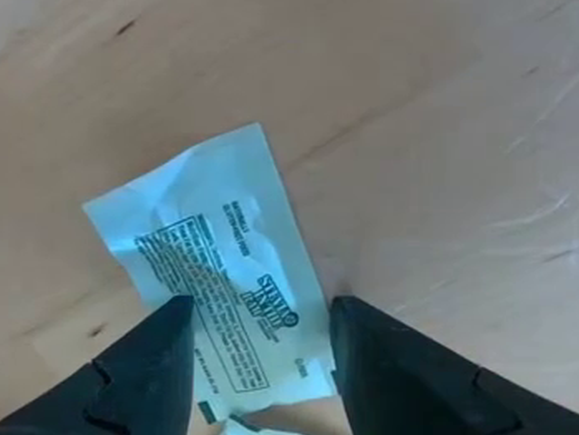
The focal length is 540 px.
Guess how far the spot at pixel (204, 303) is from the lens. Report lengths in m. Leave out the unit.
0.106
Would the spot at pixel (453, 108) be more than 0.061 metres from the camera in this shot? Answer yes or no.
Yes
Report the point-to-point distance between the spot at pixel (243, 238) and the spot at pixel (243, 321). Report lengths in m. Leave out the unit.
0.019
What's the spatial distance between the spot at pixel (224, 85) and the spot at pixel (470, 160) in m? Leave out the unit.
0.040
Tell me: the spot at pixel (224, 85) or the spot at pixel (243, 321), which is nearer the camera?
spot at pixel (224, 85)
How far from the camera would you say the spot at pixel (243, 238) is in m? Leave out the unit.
0.099
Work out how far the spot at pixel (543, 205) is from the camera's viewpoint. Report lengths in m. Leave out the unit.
0.094
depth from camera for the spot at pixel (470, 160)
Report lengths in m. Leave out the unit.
0.090
